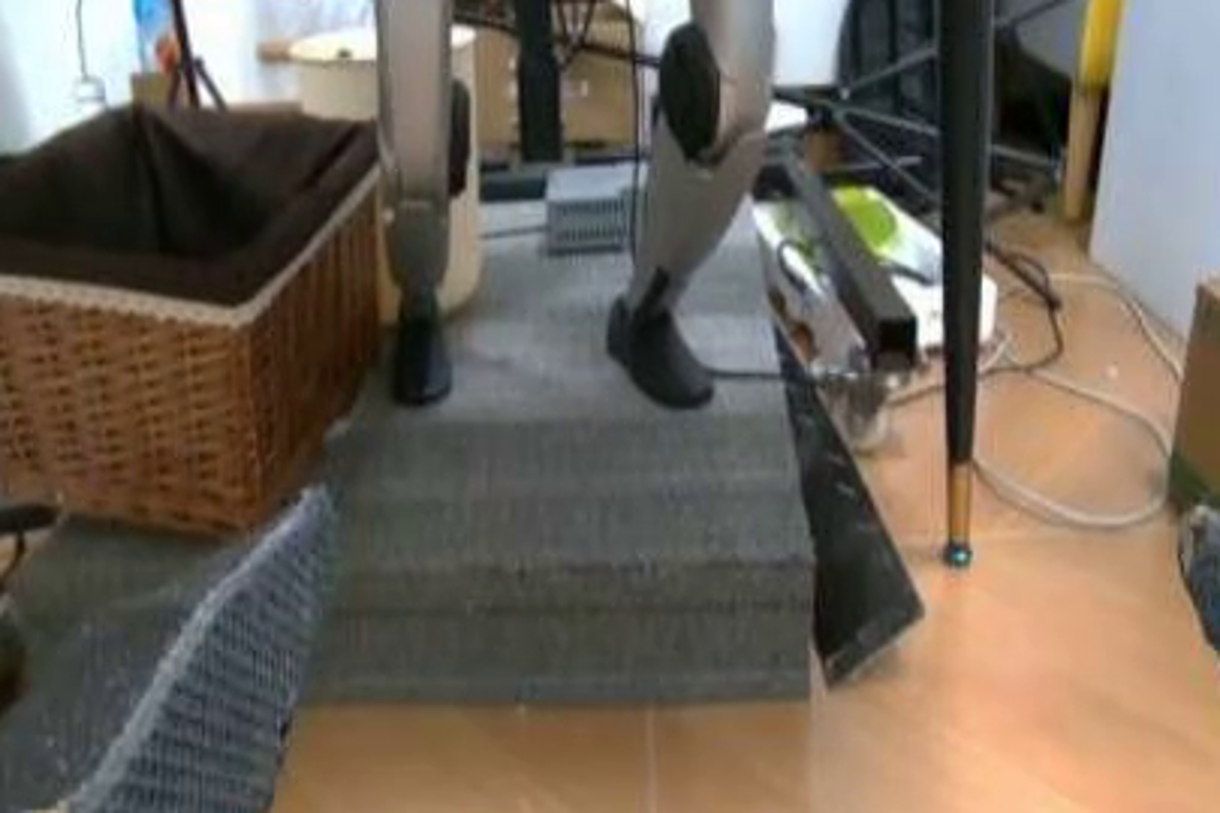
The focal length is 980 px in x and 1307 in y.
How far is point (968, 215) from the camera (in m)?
0.852
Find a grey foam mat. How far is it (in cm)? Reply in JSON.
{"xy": [573, 510], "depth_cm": 92.5}
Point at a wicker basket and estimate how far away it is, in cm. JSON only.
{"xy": [140, 308], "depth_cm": 83.0}
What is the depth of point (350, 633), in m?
0.885
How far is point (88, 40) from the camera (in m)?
2.309
